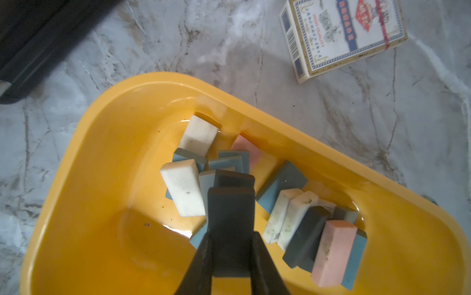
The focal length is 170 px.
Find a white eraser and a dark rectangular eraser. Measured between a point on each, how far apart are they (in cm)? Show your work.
White eraser: pixel (179, 172), depth ≈ 11.5 cm
Dark rectangular eraser: pixel (231, 202), depth ≈ 8.5 cm
Offset in the image plane ≈ 3.8 cm
Depth offset = 11.5 − 8.5 = 3.0 cm
Straight-line distance = √(offset in the image plane² + depth offset²) = √(3.8² + 3.0²) = 4.8 cm
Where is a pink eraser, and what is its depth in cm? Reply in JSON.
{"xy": [339, 232], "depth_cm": 11.8}
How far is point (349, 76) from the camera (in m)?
0.153
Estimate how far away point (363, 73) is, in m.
0.153
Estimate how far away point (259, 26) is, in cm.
14.6
